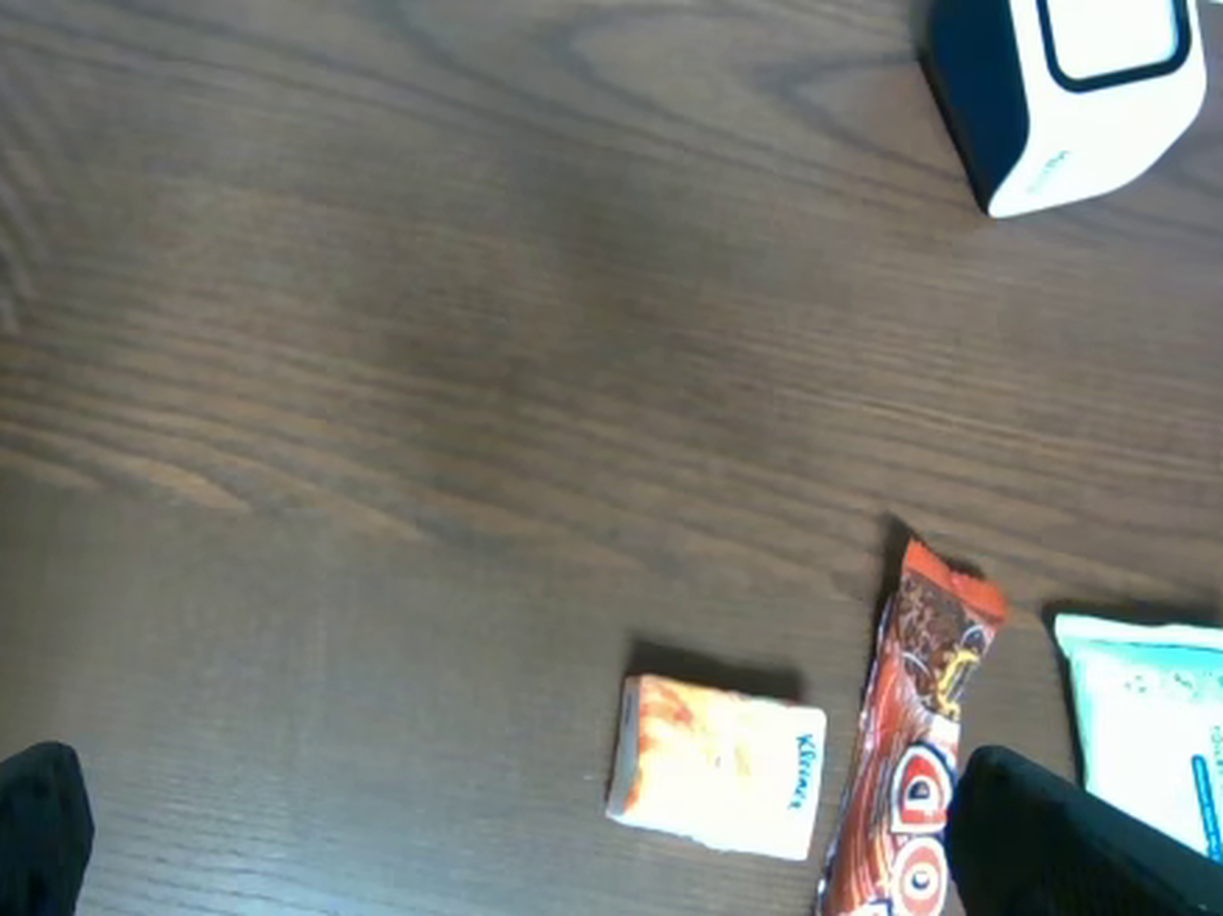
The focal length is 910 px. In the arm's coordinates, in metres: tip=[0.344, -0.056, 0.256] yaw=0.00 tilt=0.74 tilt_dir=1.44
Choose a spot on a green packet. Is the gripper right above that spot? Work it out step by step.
Green packet: pixel (1171, 682)
Going straight down, the gripper lands at: (430, 751)
Offset right in the image ≈ 0.290 m
Offset up in the image ≈ 0.027 m
Image right, in the arm's axes = (cos(yaw), sin(yaw)) = (cos(0.00), sin(0.00)) = (1.000, 0.000)
Image up, in the arm's axes = (-sin(yaw), cos(yaw)) = (0.000, 1.000)
Move = offset right * image right + offset up * image up = 0.290 * (1.000, 0.000) + 0.027 * (0.000, 1.000) = (0.290, 0.027) m
Target = tip + move = (0.344, -0.056) + (0.290, 0.027) = (0.634, -0.029) m
Length of the move = sqrt(0.290^2 + 0.027^2) = 0.291 m
Lined up (within 0.02 m)? 0.291 >= 0.02, so no
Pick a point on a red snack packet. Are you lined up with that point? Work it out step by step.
Red snack packet: pixel (886, 889)
Going straight down, the gripper lands at: (430, 751)
Offset right in the image ≈ 0.167 m
Offset up in the image ≈ -0.048 m
Image right, in the arm's axes = (cos(yaw), sin(yaw)) = (cos(0.00), sin(0.00)) = (1.000, 0.000)
Image up, in the arm's axes = (-sin(yaw), cos(yaw)) = (0.000, 1.000)
Move = offset right * image right + offset up * image up = 0.167 * (1.000, 0.000) + (-0.048) * (0.000, 1.000) = (0.167, -0.048) m
Target = tip + move = (0.344, -0.056) + (0.167, -0.048) = (0.511, -0.104) m
Length of the move = sqrt(0.167^2 + (-0.048)^2) = 0.174 m
Lined up (within 0.02 m)? 0.174 >= 0.02, so no
